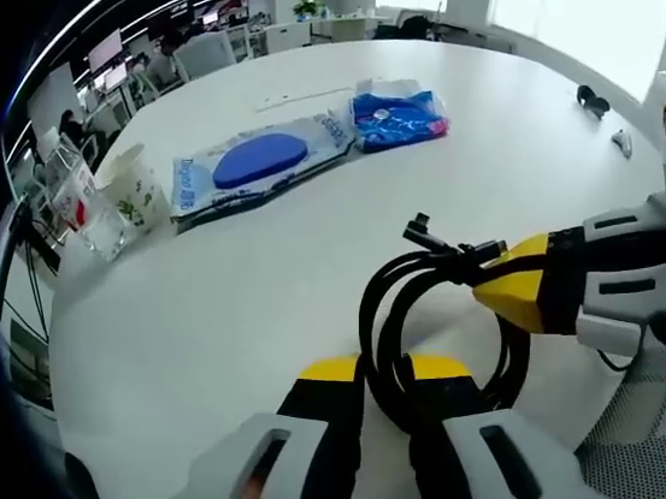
Q: camera to the white office table near (243,298) distance pls
Give it in inches. Number only.
A: 7.2
Q: camera to the spot at (284,132) distance pls
Give it in inches. Number only.
A: 11.5
Q: camera to the spot at (287,238) distance pls
Give it in inches. Number only.
A: 8.3
Q: camera to the spot at (377,148) distance pls
Give it in inches. Number only.
A: 10.7
Q: camera to the spot at (376,71) distance pls
Give it in inches. Number only.
A: 18.6
Q: camera to the spot at (416,212) distance pls
Give it in inches. Number only.
A: 8.5
Q: Checking: how far is the spot at (284,132) from the white office table near (243,298) in inches? Number only.
A: 8.3
